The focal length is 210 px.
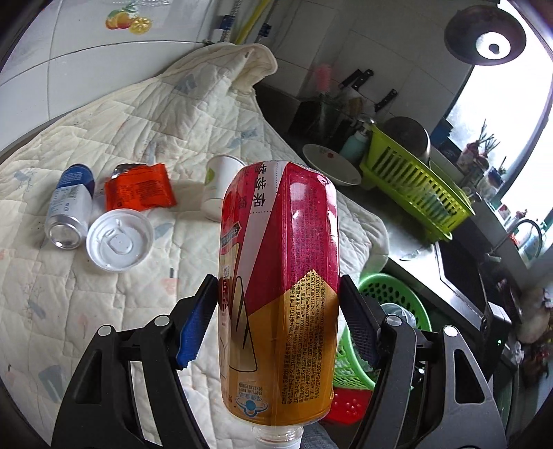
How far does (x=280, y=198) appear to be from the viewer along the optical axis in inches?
4.00

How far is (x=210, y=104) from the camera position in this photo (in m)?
0.34

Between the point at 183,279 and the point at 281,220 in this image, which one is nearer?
the point at 281,220

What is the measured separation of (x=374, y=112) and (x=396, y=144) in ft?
1.09

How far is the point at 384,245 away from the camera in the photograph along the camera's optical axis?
41.4cm

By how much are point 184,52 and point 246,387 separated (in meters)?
0.54

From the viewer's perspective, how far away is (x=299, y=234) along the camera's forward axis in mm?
99

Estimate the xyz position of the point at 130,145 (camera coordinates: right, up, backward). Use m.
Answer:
(-0.265, 0.139, -0.296)

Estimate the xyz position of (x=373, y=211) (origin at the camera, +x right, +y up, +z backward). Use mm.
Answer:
(254, 31, -527)

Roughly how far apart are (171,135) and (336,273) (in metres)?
0.37

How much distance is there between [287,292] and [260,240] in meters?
0.03

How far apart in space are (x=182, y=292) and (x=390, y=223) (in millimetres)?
521

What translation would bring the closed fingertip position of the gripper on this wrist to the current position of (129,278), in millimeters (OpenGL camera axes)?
(-173, -30, -68)

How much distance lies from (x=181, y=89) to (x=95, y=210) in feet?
0.87

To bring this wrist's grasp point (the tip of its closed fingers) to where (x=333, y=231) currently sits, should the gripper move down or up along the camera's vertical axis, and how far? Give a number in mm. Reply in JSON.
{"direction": "up", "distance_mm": 30}

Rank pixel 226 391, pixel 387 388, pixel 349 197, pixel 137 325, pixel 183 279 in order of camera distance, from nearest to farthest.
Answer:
pixel 387 388
pixel 226 391
pixel 137 325
pixel 183 279
pixel 349 197

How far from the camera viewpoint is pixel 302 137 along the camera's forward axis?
0.68m

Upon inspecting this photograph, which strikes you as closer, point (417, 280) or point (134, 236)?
point (134, 236)

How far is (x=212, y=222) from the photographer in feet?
0.99

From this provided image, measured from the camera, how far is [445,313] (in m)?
0.41

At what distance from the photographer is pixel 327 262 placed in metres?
0.10

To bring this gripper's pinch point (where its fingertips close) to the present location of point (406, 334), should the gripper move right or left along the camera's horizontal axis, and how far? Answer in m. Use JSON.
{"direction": "right", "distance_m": 0.049}

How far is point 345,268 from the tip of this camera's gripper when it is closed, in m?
0.24

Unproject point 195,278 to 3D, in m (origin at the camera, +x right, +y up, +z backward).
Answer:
(-0.099, -0.066, -0.237)

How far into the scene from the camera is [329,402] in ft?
0.26

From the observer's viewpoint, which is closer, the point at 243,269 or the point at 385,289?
the point at 243,269

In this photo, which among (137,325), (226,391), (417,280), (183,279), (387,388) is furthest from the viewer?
(417,280)
